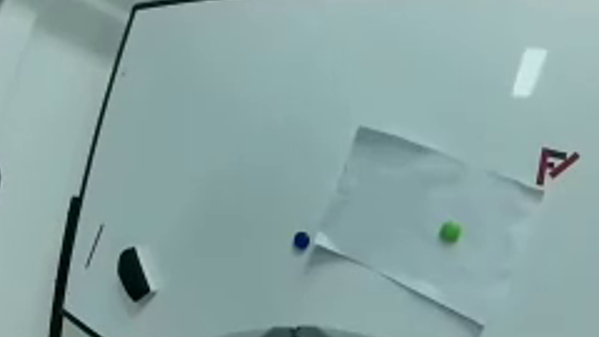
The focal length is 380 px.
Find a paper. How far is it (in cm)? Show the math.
Pixel: (395, 200)
Endpoints: (337, 188), (515, 259)
Apparent size = sqrt((515 - 337)**2 + (259 - 188)**2) = 192 px
Actual size ~ 30.1 cm
Depth = focal length * actual size / apparent size = 380 * 30.1 / 192 = 59.6 cm
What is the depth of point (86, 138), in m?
1.130
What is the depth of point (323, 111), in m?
0.682
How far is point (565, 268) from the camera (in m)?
0.452
